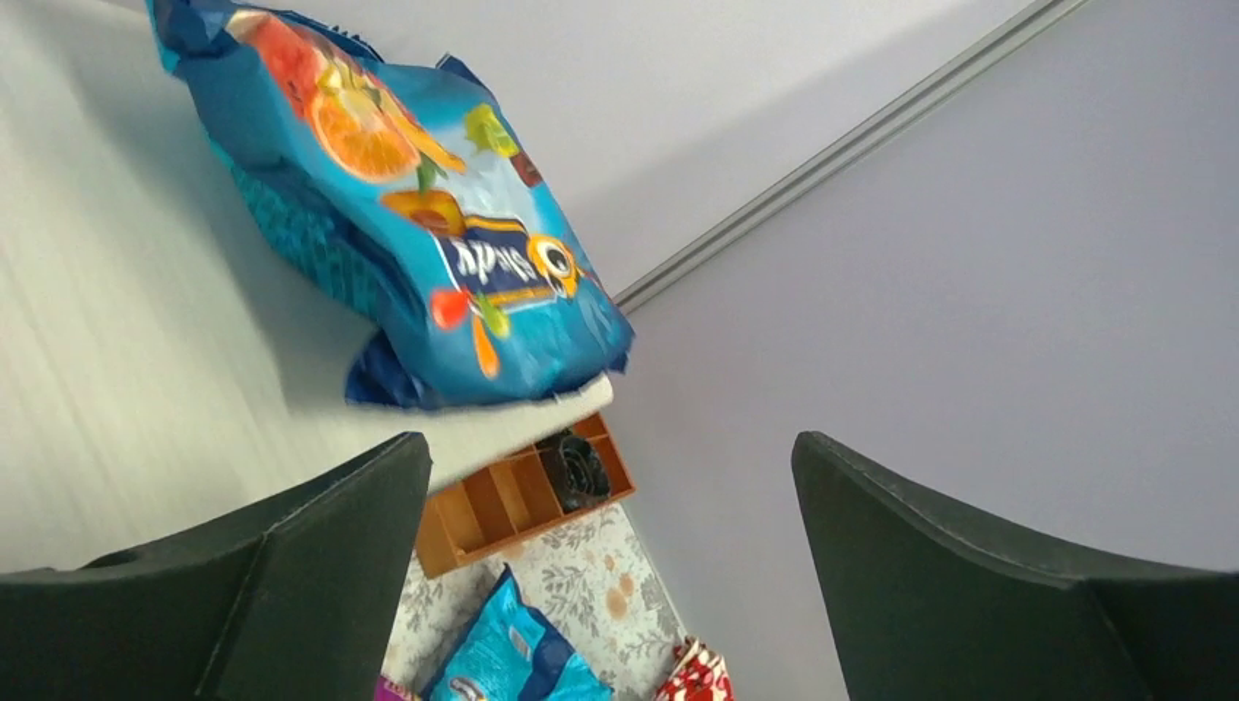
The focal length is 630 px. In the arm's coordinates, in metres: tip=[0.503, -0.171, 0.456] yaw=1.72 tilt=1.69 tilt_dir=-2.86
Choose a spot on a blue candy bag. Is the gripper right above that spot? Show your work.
Blue candy bag: at (389, 178)
Where the gripper would land: (391, 573)
Error right in the image ≈ -0.068 m
Error up in the image ≈ 0.089 m
Image right, in the arm's axes = (cos(yaw), sin(yaw)) = (cos(1.72), sin(1.72)) = (-0.149, 0.989)
Image up, in the arm's axes = (-sin(yaw), cos(yaw)) = (-0.989, -0.149)
Move = error right * image right + error up * image up = -0.068 * (-0.149, 0.989) + 0.089 * (-0.989, -0.149) = (-0.078, -0.081) m
New position = tip + move = (0.503, -0.171) + (-0.078, -0.081) = (0.425, -0.252) m
Distance to move = sqrt((-0.078)^2 + (-0.081)^2) = 0.112 m
Lined up (within 0.02 m)? 0.112 >= 0.02, so no
